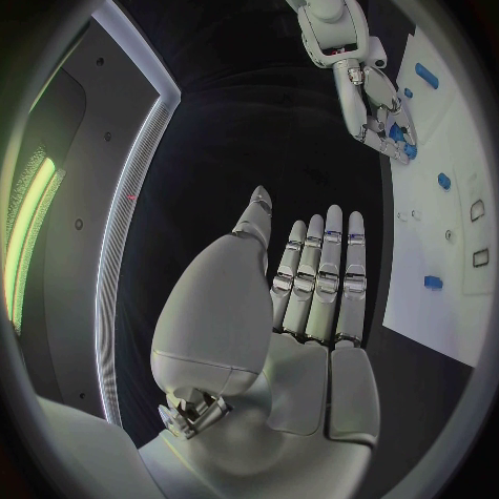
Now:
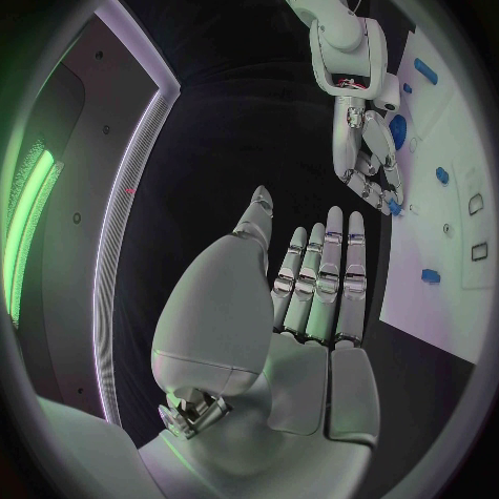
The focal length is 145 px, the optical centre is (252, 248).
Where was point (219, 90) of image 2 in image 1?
[219, 97]
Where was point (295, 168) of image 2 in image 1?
[296, 174]
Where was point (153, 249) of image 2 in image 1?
[155, 255]
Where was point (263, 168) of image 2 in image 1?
[264, 174]
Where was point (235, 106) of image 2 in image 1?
[236, 112]
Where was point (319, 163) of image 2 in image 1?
[320, 168]
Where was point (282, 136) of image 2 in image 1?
[282, 141]
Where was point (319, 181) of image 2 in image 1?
[321, 186]
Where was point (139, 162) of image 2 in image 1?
[141, 168]
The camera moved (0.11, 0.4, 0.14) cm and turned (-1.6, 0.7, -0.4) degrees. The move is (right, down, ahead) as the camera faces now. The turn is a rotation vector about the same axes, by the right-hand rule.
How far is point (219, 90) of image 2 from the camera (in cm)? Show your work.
Same point in image 1: (219, 97)
Lens distortion: too large to triangulate
Depth ~ 88.6 cm
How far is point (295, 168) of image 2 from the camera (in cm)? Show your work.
Same point in image 1: (296, 174)
Lens distortion: too large to triangulate
Depth ~ 63.6 cm
